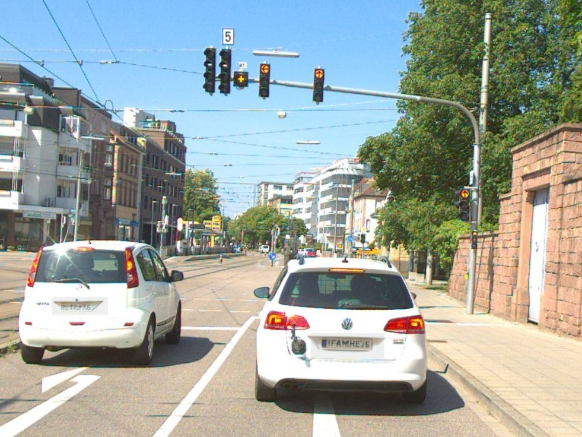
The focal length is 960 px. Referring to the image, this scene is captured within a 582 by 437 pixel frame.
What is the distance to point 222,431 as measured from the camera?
26.7ft

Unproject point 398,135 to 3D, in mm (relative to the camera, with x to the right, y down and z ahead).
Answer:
(4160, -3047, 36883)

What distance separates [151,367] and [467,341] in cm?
570

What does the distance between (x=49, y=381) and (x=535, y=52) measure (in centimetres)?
2804

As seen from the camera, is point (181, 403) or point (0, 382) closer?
point (181, 403)

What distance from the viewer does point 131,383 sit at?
10915 mm

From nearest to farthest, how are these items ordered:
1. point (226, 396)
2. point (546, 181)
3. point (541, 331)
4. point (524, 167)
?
point (226, 396)
point (541, 331)
point (546, 181)
point (524, 167)

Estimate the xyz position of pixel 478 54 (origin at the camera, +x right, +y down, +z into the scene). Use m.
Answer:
(7.17, -5.95, 36.53)

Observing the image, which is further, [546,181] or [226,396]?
[546,181]

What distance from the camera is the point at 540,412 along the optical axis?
8570 millimetres

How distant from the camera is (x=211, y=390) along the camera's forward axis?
10.5 meters

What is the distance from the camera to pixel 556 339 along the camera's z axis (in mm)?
16036

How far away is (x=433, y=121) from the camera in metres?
34.6

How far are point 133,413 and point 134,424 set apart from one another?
0.61 m

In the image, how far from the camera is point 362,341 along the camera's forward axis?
8.93 m

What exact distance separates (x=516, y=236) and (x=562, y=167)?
398 centimetres

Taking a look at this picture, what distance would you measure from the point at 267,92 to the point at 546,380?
15002 millimetres

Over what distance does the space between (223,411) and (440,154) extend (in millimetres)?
29895

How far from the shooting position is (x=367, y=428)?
8481 mm

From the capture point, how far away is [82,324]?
1239 cm

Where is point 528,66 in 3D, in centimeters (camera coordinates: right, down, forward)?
(894, -544, 3585)

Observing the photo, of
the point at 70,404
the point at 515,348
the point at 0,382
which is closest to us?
the point at 70,404

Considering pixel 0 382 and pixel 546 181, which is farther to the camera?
pixel 546 181
